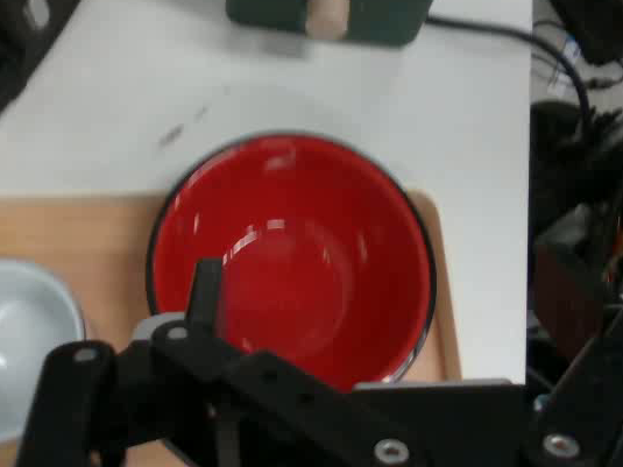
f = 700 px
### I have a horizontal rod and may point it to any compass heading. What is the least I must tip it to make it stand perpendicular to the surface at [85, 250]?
87°.

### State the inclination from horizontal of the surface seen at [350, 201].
49°.

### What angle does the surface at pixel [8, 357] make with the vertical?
82°.

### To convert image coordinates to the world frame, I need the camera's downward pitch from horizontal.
74°.

